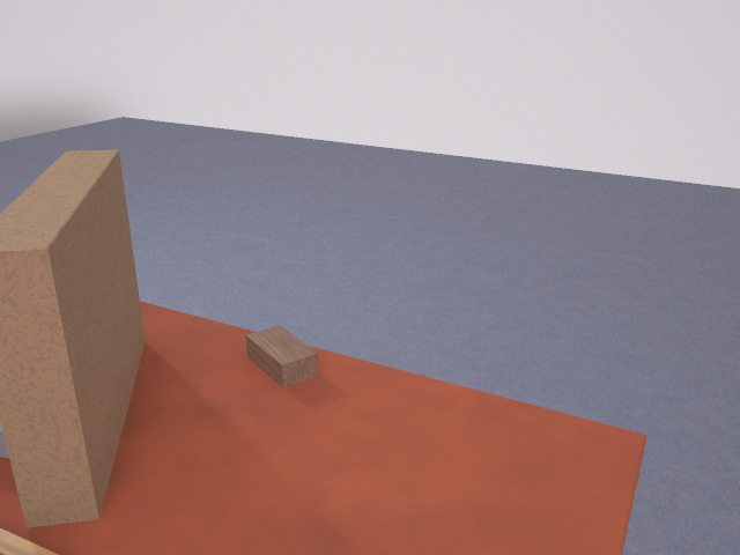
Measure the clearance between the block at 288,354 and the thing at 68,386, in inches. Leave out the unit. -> 3.6
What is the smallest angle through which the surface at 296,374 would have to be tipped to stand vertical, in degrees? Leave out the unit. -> 0
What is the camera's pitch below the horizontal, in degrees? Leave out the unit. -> 23
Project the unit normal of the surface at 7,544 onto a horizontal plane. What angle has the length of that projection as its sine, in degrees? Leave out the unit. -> 0
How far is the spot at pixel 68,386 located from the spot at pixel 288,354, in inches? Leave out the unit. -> 8.2
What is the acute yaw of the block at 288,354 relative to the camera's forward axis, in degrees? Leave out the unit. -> 37
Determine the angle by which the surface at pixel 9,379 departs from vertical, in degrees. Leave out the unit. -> 0
